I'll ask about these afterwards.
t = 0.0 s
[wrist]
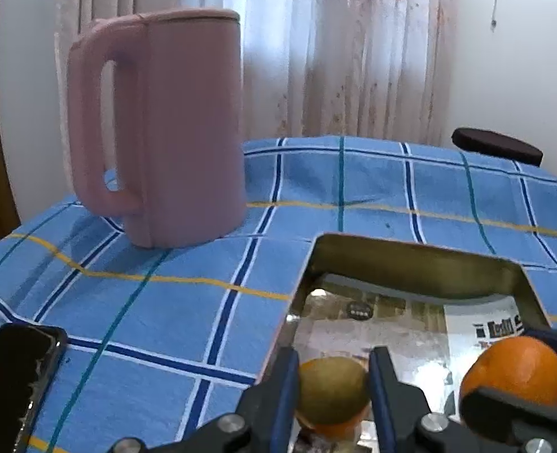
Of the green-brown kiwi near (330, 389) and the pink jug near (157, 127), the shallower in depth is the green-brown kiwi.
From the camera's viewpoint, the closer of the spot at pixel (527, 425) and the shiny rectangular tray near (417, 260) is the spot at pixel (527, 425).
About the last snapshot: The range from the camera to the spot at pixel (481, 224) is 33.3 cm.
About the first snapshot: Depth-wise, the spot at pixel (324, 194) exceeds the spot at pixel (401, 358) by 20.0 cm.
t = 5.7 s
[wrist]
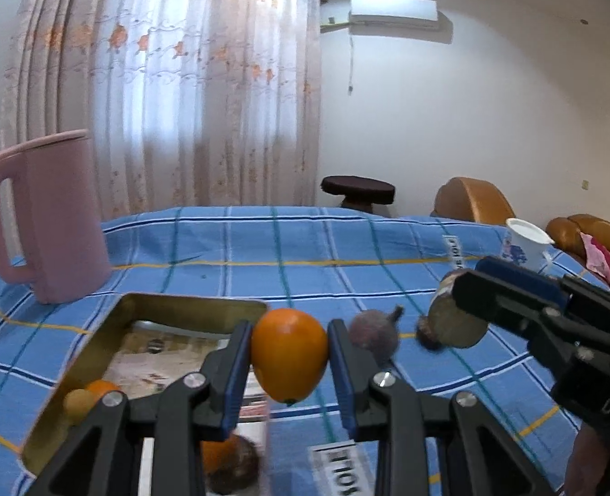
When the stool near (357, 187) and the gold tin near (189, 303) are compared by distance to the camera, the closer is the gold tin.
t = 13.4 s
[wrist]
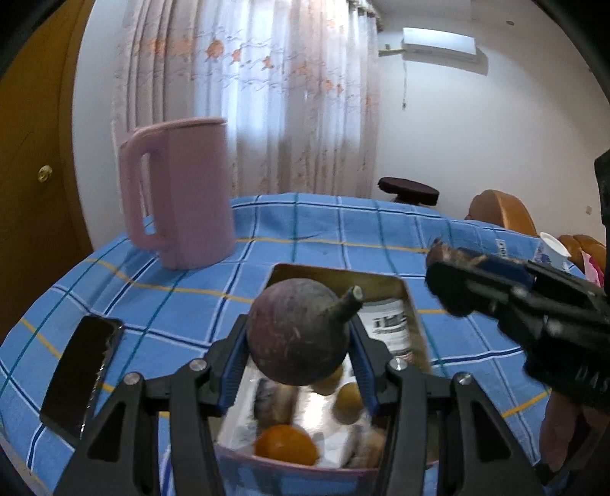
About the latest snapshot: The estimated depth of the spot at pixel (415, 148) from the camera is 206.1 cm.
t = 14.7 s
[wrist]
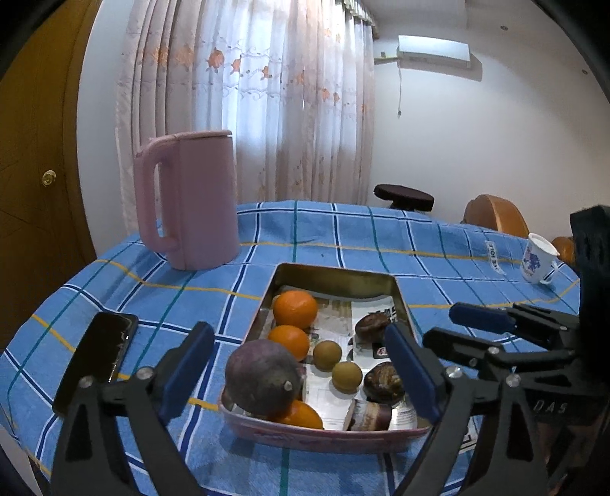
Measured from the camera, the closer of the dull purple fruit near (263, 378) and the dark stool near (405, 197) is the dull purple fruit.
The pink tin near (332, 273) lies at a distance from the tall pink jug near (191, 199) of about 22.2 cm.
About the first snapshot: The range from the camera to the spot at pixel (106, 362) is 18.5 cm.
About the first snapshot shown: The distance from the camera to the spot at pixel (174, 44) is 24.3 cm.
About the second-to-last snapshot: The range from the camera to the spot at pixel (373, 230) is 40.3 cm.
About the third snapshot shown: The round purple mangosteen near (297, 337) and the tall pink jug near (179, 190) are 26.8 cm apart.
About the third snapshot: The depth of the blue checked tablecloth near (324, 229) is 40.5 cm.
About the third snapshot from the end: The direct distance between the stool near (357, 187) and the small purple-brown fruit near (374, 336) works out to 191.7 cm.
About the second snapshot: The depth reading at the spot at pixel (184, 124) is 111.0 cm.
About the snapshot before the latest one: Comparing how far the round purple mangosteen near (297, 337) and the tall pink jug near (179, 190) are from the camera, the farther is the tall pink jug.
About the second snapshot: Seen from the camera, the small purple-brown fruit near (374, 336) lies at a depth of 21.9 cm.
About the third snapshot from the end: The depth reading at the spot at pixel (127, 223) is 39.2 cm.
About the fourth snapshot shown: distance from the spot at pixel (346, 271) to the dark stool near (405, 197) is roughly 192.4 cm
